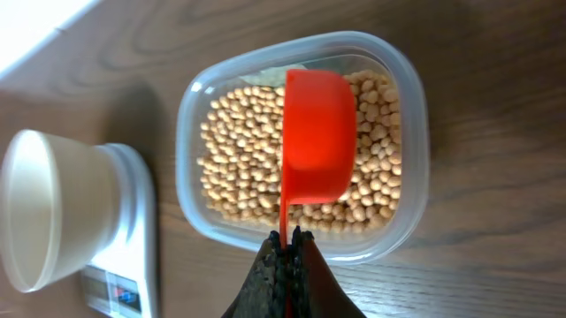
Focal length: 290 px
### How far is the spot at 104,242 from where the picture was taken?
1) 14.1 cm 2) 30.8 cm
2) 30.8 cm

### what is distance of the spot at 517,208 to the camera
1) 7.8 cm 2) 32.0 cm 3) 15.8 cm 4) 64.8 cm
3) 15.8 cm

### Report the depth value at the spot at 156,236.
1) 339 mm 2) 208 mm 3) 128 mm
1) 339 mm

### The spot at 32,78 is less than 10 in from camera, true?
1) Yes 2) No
2) No

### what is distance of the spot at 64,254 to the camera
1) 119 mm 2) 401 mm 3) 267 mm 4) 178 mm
3) 267 mm

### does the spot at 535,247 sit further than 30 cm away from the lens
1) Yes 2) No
2) No

